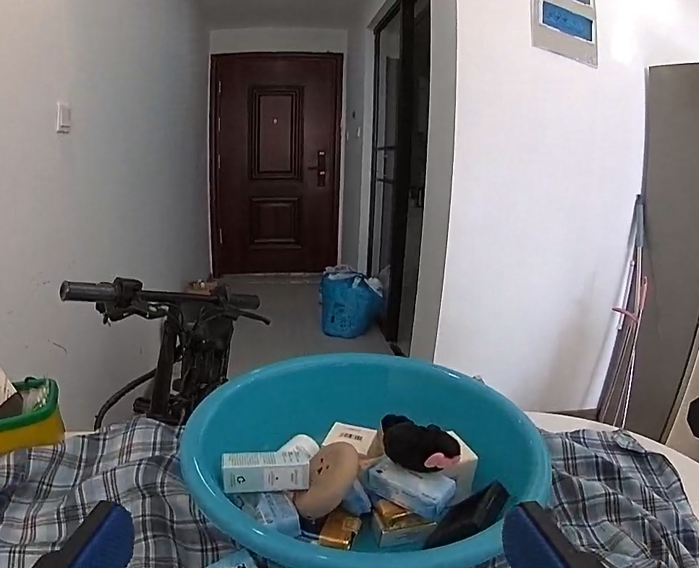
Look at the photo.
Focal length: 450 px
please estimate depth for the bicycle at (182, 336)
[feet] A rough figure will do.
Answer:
3 ft.
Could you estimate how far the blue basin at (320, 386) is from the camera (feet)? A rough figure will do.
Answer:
Close to 2 ft.
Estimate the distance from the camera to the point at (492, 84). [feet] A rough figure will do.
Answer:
That's 5 ft.
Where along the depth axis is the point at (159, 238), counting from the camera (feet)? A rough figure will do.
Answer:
Maybe 8 ft.
